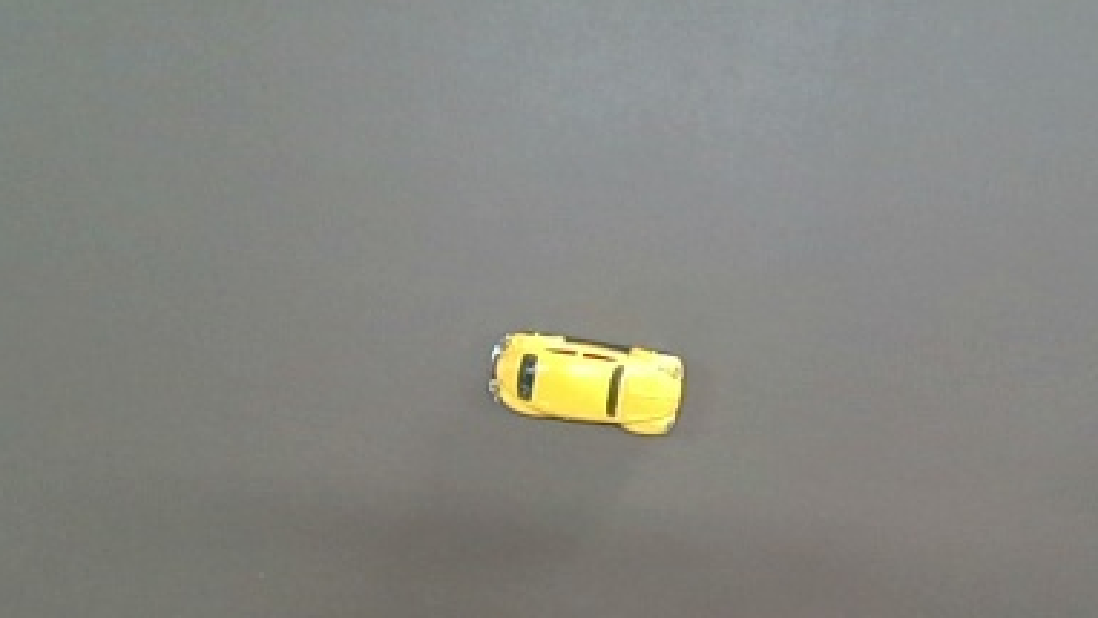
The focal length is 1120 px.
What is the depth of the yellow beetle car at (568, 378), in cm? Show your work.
Real size ≈ 10.8 cm
Edge pixels: (489, 366), (679, 397)
Apparent size = √((679 - 489)² + (397 - 366)²) = 193 px
Distance from the camera = focal length · real size / apparent size = 1120 · 10.8 / 193 = 62.7 cm
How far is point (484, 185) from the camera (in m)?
0.636
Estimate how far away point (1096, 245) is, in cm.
63.8
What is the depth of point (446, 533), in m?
0.666
